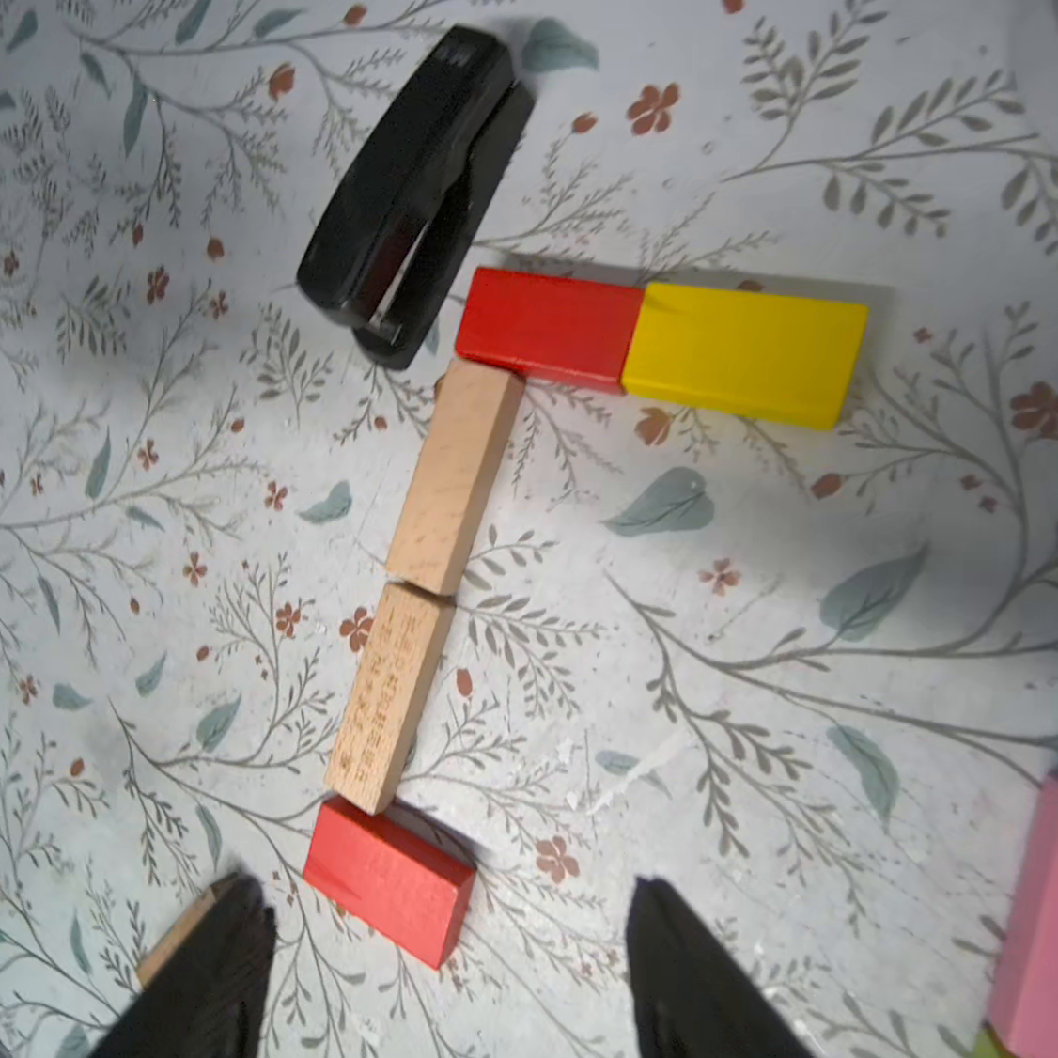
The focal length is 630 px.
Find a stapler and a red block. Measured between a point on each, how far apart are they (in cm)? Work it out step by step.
Stapler: pixel (415, 194), depth ≈ 20.6 cm
Red block: pixel (402, 886), depth ≈ 21.9 cm
Difference in the image plane ≈ 21.7 cm
Depth difference = 21.9 - 20.6 = 1.3 cm
Distance = √(difference in the image plane² + depth difference²) = √(21.7² + 1.3²) = 21.7 cm
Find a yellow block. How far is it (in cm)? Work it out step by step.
Position in the image: (728, 350)
Opposite edges: (635, 329), (852, 369)
Apparent span = √((852 - 635)² + (369 - 329)²) = 221 px
Real span ≈ 6.0 cm
Distance = focal length · real span / apparent span = 630 · 6.0 / 221 = 17.1 cm
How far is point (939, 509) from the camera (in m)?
0.173
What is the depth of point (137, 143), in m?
0.326
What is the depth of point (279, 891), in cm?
25.9
